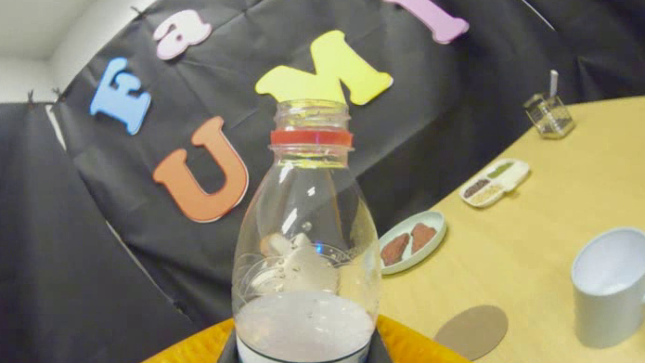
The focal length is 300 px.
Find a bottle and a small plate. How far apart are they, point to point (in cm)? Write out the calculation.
Bottle: pixel (304, 260), depth ≈ 10.0 cm
Small plate: pixel (432, 218), depth ≈ 63.3 cm
Difference across the image ≈ 29.8 cm
Depth difference = 63.3 - 10.0 = 53.3 cm
Total distance = √(difference across the image² + depth difference²) = √(29.8² + 53.3²) = 61.1 cm
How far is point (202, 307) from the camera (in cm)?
97.9
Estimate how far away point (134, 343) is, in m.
0.74
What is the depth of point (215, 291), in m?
0.97
